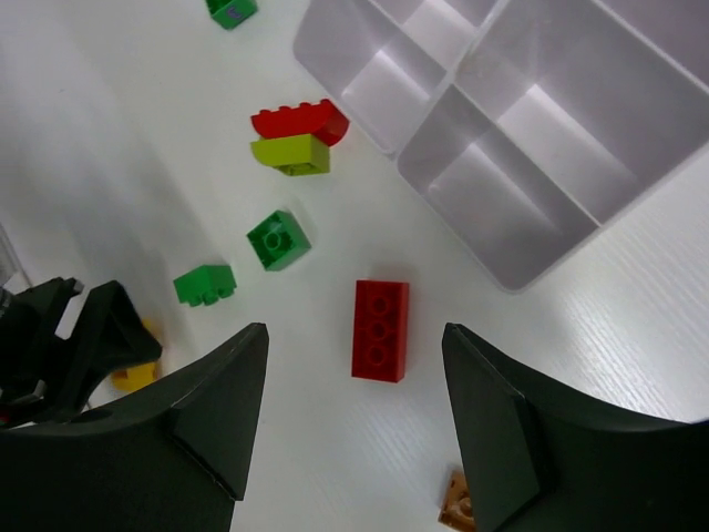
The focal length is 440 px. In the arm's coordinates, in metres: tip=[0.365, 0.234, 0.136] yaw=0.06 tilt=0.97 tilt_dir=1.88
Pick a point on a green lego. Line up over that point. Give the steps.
Green lego: pixel (279, 241)
Where the gripper would land: (434, 317)
Error right in the picture ~ -0.104 m
Error up in the picture ~ 0.054 m
Picture right, in the arm's axes = (cos(yaw), sin(yaw)) = (cos(0.06), sin(0.06)) = (0.998, 0.060)
Picture up, in the arm's axes = (-sin(yaw), cos(yaw)) = (-0.060, 0.998)
Move = error right * picture right + error up * picture up = -0.104 * (0.998, 0.060) + 0.054 * (-0.060, 0.998) = (-0.107, 0.048) m
Target = tip + move = (0.365, 0.234) + (-0.107, 0.048) = (0.258, 0.282) m
Length of the move = sqrt((-0.107)**2 + 0.048**2) = 0.117 m
Lined up before the move (within 0.02 m)? 0.117 >= 0.02, so no
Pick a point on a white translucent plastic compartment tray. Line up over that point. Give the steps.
White translucent plastic compartment tray: pixel (530, 115)
Where the gripper would land: (434, 317)
Error right in the picture ~ 0.064 m
Error up in the picture ~ 0.125 m
Picture right, in the arm's axes = (cos(yaw), sin(yaw)) = (cos(0.06), sin(0.06)) = (0.998, 0.060)
Picture up, in the arm's axes = (-sin(yaw), cos(yaw)) = (-0.060, 0.998)
Move = error right * picture right + error up * picture up = 0.064 * (0.998, 0.060) + 0.125 * (-0.060, 0.998) = (0.056, 0.129) m
Target = tip + move = (0.365, 0.234) + (0.056, 0.129) = (0.421, 0.363) m
Length of the move = sqrt(0.056**2 + 0.129**2) = 0.141 m
Lined up before the move (within 0.02 m)? 0.141 >= 0.02, so no
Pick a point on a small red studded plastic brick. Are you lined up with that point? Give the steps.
Small red studded plastic brick: pixel (382, 299)
Where the gripper would land: (434, 317)
Error right in the picture ~ -0.029 m
Error up in the picture ~ 0.013 m
Picture right, in the arm's axes = (cos(yaw), sin(yaw)) = (cos(0.06), sin(0.06)) = (0.998, 0.060)
Picture up, in the arm's axes = (-sin(yaw), cos(yaw)) = (-0.060, 0.998)
Move = error right * picture right + error up * picture up = -0.029 * (0.998, 0.060) + 0.013 * (-0.060, 0.998) = (-0.030, 0.011) m
Target = tip + move = (0.365, 0.234) + (-0.030, 0.011) = (0.335, 0.245) m
Length of the move = sqrt((-0.030)**2 + 0.011**2) = 0.032 m
Lined up (within 0.02 m)? 0.032 >= 0.02, so no
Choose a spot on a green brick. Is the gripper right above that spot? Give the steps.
Green brick: pixel (229, 19)
Where the gripper would land: (434, 317)
Error right in the picture ~ -0.151 m
Error up in the picture ~ 0.232 m
Picture right, in the arm's axes = (cos(yaw), sin(yaw)) = (cos(0.06), sin(0.06)) = (0.998, 0.060)
Picture up, in the arm's axes = (-sin(yaw), cos(yaw)) = (-0.060, 0.998)
Move = error right * picture right + error up * picture up = -0.151 * (0.998, 0.060) + 0.232 * (-0.060, 0.998) = (-0.165, 0.222) m
Target = tip + move = (0.365, 0.234) + (-0.165, 0.222) = (0.200, 0.456) m
Length of the move = sqrt((-0.165)**2 + 0.222**2) = 0.277 m
Lined up (within 0.02 m)? 0.277 >= 0.02, so no
